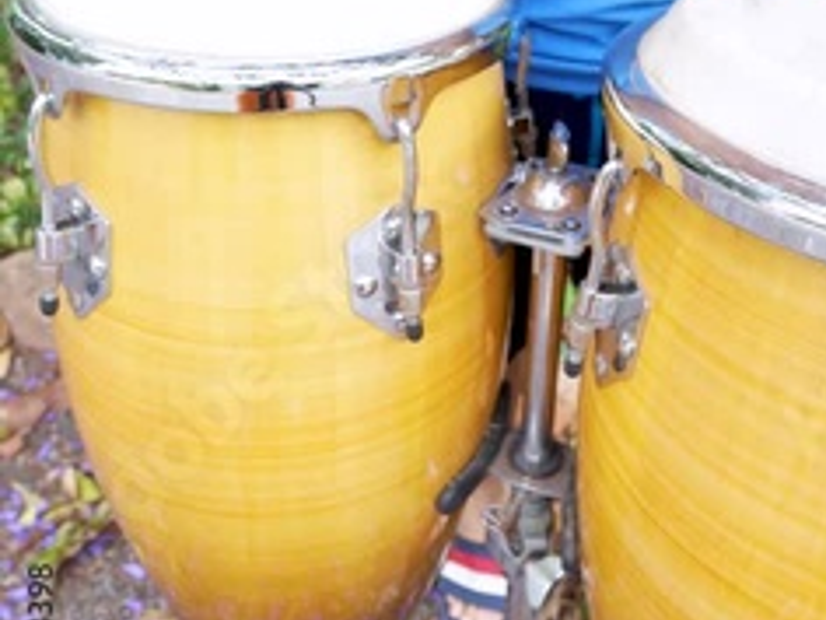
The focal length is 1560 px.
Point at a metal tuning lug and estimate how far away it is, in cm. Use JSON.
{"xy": [397, 253], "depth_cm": 92.1}
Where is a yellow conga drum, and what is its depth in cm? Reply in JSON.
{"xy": [278, 257], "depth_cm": 90.7}
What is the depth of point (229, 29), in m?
0.875
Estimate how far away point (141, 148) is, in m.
0.903
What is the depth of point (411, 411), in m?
0.976
